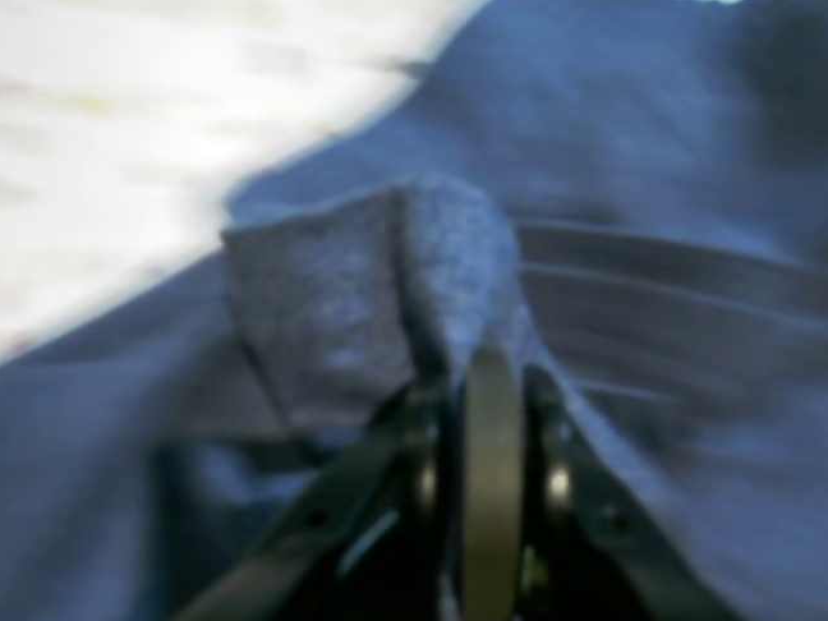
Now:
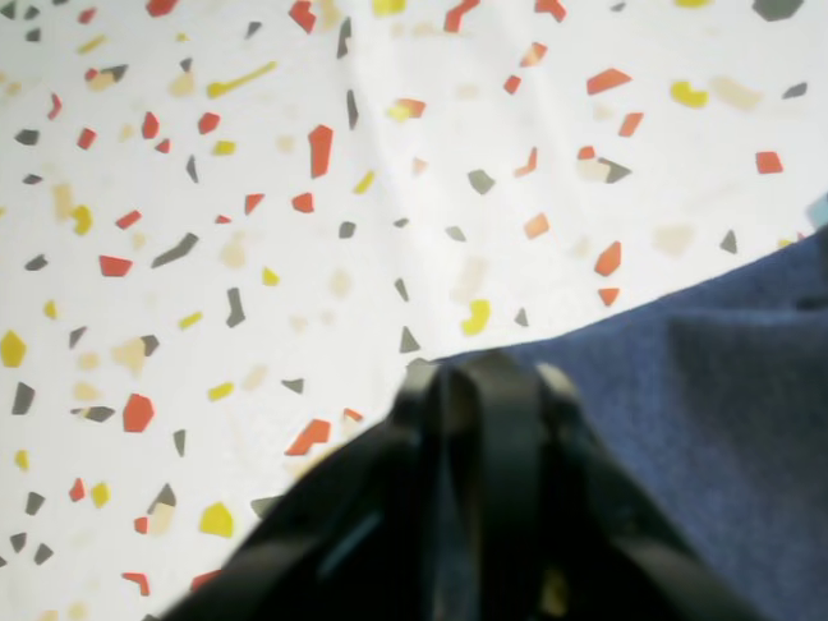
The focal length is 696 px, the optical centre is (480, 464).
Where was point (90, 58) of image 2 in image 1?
out of view
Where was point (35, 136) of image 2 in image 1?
out of view
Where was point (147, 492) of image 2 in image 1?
out of view
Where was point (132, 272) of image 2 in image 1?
out of view
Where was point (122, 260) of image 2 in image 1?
out of view
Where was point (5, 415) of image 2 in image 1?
out of view
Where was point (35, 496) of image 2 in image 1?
out of view
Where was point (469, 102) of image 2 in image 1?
out of view
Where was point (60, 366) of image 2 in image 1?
out of view
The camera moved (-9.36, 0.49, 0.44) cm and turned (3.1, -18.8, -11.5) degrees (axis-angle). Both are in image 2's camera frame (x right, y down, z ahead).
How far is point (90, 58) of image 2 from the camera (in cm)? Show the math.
Same point in image 1: out of view, so can't triangulate
Depth ≈ 28.7 cm
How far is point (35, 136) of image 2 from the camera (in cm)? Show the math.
Same point in image 1: out of view, so can't triangulate
Depth ≈ 28.3 cm
